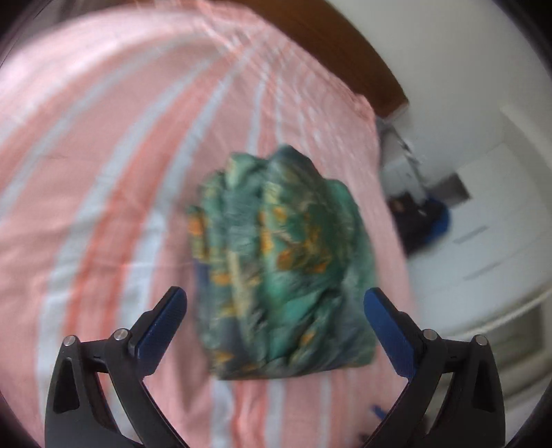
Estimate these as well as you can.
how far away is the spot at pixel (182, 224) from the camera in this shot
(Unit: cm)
21.9 centimeters
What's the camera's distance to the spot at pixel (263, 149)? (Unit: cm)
38.2 centimeters
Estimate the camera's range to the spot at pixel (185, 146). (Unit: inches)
9.9 inches
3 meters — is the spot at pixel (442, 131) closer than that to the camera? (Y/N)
Y
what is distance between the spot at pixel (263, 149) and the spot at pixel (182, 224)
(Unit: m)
0.233 meters
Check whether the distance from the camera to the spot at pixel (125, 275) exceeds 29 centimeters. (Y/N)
N
